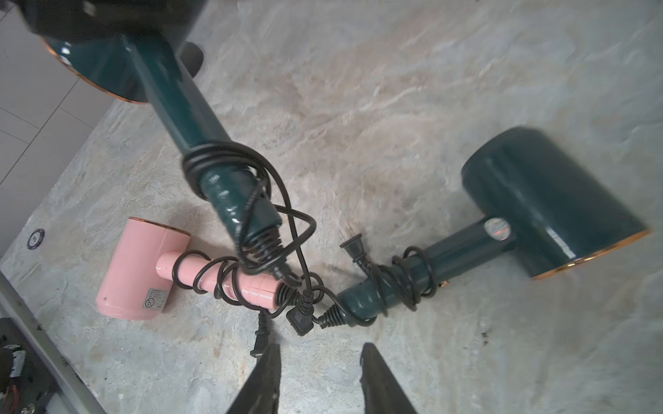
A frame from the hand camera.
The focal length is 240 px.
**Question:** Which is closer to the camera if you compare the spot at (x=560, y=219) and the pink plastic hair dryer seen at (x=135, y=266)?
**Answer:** the spot at (x=560, y=219)

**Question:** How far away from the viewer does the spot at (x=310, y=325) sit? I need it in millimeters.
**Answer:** 248 mm

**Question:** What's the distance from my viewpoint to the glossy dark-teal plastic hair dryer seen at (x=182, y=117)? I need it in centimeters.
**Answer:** 14.8 cm

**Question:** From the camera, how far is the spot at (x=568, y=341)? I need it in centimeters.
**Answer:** 21.1 cm

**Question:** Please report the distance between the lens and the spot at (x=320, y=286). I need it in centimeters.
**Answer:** 24.8 cm

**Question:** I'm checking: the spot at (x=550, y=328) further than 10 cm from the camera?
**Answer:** yes

